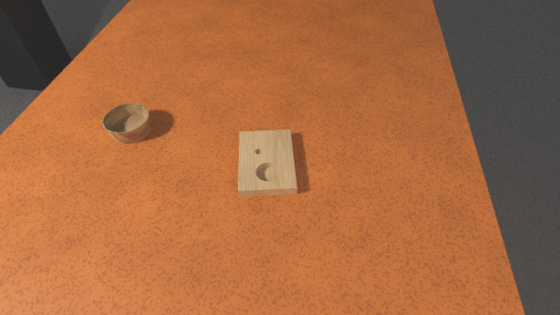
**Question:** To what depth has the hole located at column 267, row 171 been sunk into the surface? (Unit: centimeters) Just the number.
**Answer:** 0.8

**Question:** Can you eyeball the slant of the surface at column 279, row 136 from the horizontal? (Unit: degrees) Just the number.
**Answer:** 0

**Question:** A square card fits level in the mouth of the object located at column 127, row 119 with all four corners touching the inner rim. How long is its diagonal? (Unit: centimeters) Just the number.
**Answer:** 5.7

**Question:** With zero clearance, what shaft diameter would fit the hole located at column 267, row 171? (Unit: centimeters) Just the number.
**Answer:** 2.9

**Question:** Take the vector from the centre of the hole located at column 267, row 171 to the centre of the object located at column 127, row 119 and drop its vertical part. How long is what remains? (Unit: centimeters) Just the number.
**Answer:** 21.0

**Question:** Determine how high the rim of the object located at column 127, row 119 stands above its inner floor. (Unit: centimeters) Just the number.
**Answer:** 1.9

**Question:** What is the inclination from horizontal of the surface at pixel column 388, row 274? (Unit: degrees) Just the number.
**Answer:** 0

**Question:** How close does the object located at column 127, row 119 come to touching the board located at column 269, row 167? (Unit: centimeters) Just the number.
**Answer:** 12.4

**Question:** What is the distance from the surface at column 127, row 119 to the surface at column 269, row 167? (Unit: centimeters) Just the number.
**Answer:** 22.1

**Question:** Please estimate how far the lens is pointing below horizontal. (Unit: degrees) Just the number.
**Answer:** 49

